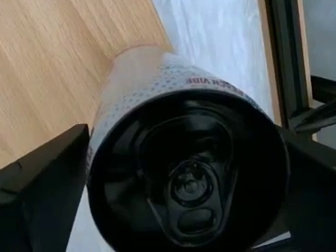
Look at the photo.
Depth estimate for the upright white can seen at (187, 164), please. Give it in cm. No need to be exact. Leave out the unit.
8
